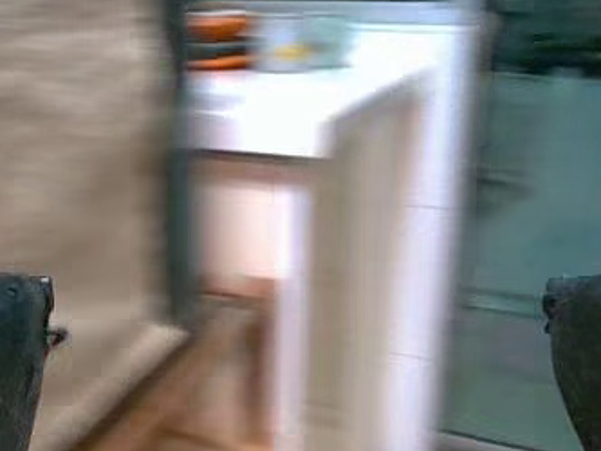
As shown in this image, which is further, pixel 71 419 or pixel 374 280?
pixel 374 280

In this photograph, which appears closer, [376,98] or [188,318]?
[188,318]

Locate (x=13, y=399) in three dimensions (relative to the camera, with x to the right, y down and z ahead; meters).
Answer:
(-0.033, 0.020, 0.081)

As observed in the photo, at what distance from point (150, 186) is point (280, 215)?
0.24 m

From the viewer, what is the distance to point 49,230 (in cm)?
37.9

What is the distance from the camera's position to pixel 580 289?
96 millimetres

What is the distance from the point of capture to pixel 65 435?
402 millimetres

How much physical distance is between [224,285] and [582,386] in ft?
2.05

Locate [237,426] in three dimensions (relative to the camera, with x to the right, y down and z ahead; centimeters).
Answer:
(-6.6, 20.5, 74.3)

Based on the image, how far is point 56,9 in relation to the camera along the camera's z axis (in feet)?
1.21

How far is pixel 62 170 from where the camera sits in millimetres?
385

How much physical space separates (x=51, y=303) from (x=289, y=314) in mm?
646

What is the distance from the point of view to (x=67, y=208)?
392mm

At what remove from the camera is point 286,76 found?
0.93 m

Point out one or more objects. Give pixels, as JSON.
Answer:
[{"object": "white counter", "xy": [318, 107]}]

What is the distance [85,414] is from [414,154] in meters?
0.74

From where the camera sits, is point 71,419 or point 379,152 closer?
point 71,419

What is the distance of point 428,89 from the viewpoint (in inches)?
41.36
